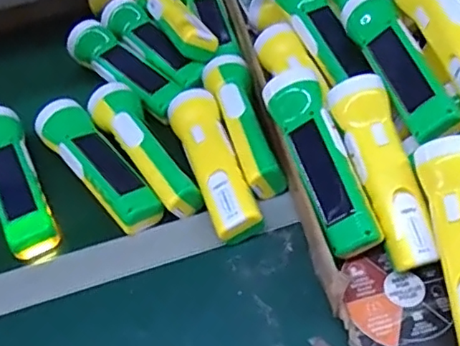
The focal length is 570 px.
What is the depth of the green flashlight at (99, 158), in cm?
55.6
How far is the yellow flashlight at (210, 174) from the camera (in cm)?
54.9
